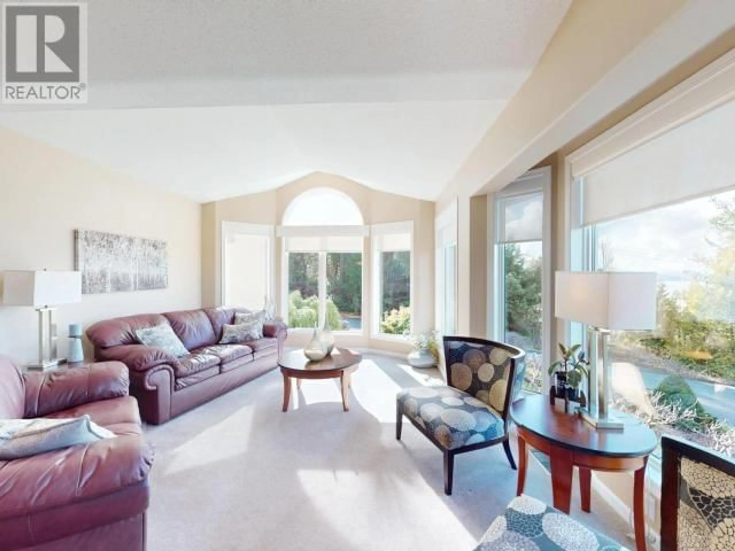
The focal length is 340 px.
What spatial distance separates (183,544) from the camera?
69.7 inches

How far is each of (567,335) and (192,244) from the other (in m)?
5.32

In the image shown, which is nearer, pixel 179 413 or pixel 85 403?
pixel 85 403

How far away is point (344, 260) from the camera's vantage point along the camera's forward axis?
253 inches

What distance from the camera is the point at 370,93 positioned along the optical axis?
6.89 feet

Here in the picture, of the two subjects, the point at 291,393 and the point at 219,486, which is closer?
the point at 219,486

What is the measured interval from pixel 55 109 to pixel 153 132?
45.6 inches

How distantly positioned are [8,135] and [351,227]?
4.34m

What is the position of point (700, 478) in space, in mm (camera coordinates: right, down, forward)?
(1001, 613, 1026)

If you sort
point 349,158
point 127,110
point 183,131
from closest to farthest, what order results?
1. point 127,110
2. point 183,131
3. point 349,158

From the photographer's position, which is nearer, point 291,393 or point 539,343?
point 539,343

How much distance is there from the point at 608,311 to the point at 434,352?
12.1 feet

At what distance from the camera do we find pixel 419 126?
120 inches

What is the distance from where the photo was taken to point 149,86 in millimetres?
2027

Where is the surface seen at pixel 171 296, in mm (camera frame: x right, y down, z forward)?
(-2892, 310, 5039)

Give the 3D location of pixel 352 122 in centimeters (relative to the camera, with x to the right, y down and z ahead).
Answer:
(-14, -147, 327)

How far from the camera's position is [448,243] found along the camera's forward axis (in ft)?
15.5

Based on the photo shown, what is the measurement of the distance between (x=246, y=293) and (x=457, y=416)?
194 inches

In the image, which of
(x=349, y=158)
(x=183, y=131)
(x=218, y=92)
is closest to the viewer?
(x=218, y=92)

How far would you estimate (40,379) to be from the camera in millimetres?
2424

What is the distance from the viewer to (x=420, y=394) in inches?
107

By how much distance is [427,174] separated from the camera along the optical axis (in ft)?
13.8

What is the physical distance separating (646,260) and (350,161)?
136 inches
